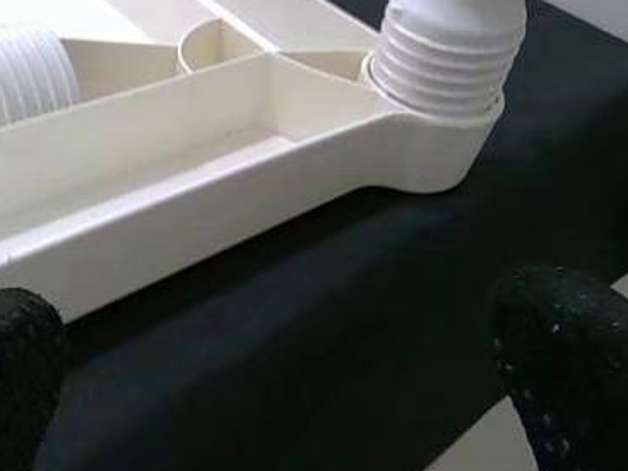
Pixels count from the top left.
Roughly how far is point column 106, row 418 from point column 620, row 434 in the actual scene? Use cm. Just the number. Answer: 11.9
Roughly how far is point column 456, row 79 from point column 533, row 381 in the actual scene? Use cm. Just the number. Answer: 13.9
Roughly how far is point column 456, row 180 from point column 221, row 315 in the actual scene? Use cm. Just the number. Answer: 10.0
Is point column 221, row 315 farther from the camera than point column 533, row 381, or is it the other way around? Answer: point column 221, row 315
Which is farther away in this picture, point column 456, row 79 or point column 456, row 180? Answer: point column 456, row 180
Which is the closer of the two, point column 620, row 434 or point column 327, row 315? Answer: point column 620, row 434
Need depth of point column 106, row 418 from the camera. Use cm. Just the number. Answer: 16.0
